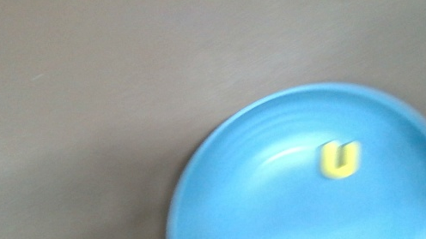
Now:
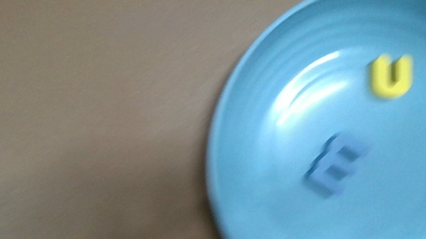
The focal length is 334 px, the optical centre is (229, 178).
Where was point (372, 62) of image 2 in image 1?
[323, 145]
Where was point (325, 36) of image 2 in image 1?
[281, 121]
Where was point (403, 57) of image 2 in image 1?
[351, 144]
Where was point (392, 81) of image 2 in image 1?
[340, 164]
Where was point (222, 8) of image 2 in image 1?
[192, 89]
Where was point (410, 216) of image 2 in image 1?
out of view
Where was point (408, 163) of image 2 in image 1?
[349, 233]
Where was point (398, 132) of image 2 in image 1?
[341, 206]
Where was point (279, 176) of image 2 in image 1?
[232, 236]
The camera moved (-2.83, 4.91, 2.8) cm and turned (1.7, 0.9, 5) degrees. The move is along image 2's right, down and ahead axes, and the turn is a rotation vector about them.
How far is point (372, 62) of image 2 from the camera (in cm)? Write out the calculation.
Match in image 1: (323, 145)
Lens distortion: small
With the camera's turn undone = (323, 145) rotated by (-1.7, -0.9, -5) degrees = (314, 147)
Parallax in y = 147 - 62 = 85 px
Pixels from centre = 147 - 178 = -31 px
Depth = (focal length * move down - pixels from centre * move ahead) / parallax = (334 * 4.91 - (-31) * 2.8) / 85 = (1639.94 - (-86.8)) / 85 = 1726.74 / 85 = 20.3 cm
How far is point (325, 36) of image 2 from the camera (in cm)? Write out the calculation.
Match in image 1: (281, 121)
Lens distortion: small
With the camera's turn undone = (281, 121) rotated by (-1.7, -0.9, -5) degrees = (271, 127)
Parallax in y = 127 - 36 = 91 px
Pixels from centre = 127 - 178 = -51 px
Depth = (focal length * move down - pixels from centre * move ahead) / parallax = (334 * 4.91 - (-51) * 2.8) / 91 = (1639.94 - (-142.8)) / 91 = 1782.74 / 91 = 19.6 cm
